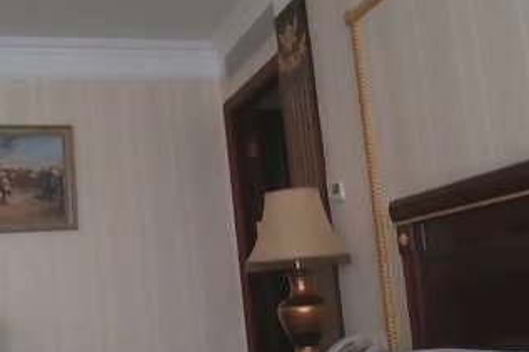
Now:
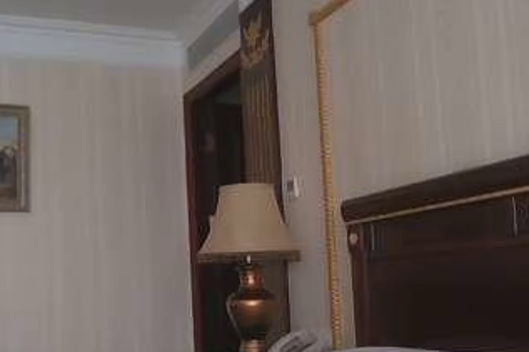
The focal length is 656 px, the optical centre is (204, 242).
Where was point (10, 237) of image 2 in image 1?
[61, 255]
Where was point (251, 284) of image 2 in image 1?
[301, 290]
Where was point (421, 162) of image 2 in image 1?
[470, 158]
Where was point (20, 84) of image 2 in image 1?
[63, 104]
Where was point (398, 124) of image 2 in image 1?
[443, 120]
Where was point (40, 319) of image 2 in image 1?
[95, 334]
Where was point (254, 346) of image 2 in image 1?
out of view
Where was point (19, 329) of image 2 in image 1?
[74, 345]
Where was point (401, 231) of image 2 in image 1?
[453, 229]
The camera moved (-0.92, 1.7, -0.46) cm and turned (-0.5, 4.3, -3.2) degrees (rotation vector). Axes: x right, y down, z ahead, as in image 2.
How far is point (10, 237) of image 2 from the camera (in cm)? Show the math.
Same point in image 1: (61, 255)
Lens distortion: small
Corrected for the turn = (61, 255) rotated by (0.5, -4.3, 3.2) degrees = (8, 240)
Parallax in y = 240 − 237 = 3 px, too small to triangulate
Depth by eye ≈ 368.0 cm
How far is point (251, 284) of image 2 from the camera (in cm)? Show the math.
Same point in image 1: (301, 290)
Lens distortion: small
Corrected for the turn = (301, 290) rotated by (0.5, -4.3, 3.2) degrees = (248, 288)
Parallax in y = 288 − 284 = 4 px, too small to triangulate
Depth by eye ≈ 273.3 cm
